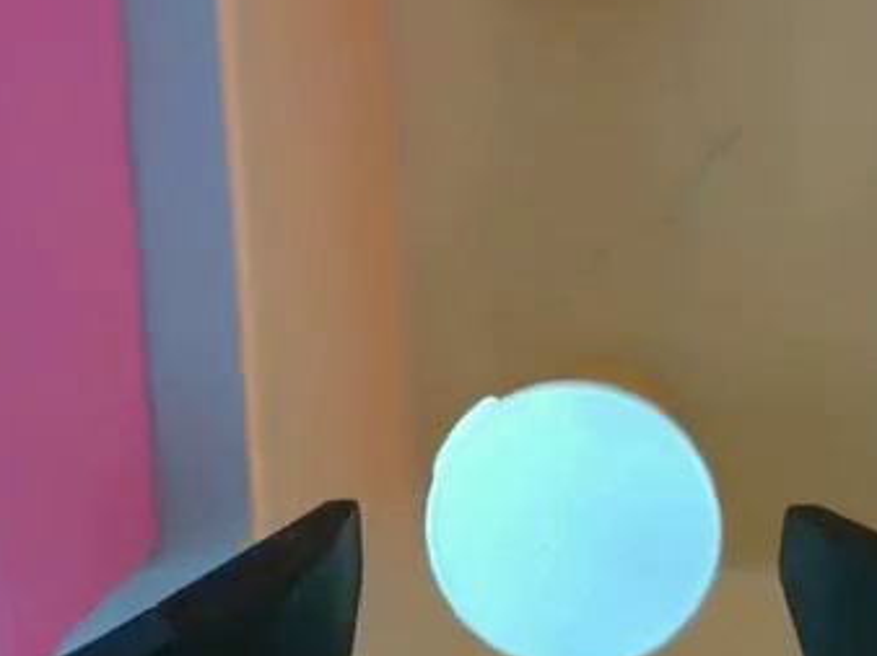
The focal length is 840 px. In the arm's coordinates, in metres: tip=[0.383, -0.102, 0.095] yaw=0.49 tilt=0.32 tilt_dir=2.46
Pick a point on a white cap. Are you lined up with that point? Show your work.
White cap: pixel (572, 514)
Where the gripper would land: (584, 502)
Error right in the image ≈ -0.001 m
Error up in the image ≈ -0.003 m
Image right, in the arm's axes = (cos(yaw), sin(yaw)) = (cos(0.49), sin(0.49)) = (0.882, 0.471)
Image up, in the arm's axes = (-sin(yaw), cos(yaw)) = (-0.471, 0.882)
Move = error right × image right + error up × image up = -0.001 × (0.882, 0.471) + (-0.003) × (-0.471, 0.882) = (0.001, -0.003) m
Goal = tip + move = (0.383, -0.102) + (0.001, -0.003) = (0.384, -0.105) m
Distance to move = √(0.001² + (-0.003)²) = 0.003 m
Lined up (within 0.02 m)? 0.003 < 0.02, so yes
